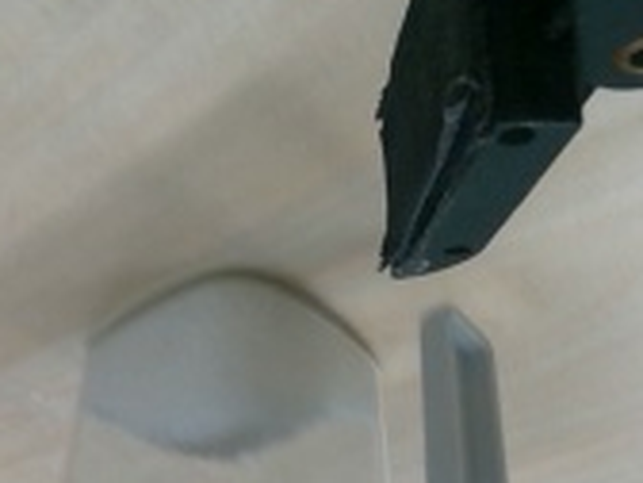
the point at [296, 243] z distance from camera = 20.7 cm.
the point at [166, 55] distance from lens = 16.7 cm.
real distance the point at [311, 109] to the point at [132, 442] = 8.7 cm.
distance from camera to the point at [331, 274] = 21.6 cm.
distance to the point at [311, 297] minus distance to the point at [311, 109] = 4.6 cm.
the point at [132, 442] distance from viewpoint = 19.0 cm.
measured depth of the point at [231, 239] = 20.6 cm.
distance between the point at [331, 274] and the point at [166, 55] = 7.5 cm.
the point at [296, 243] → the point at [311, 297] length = 2.2 cm.
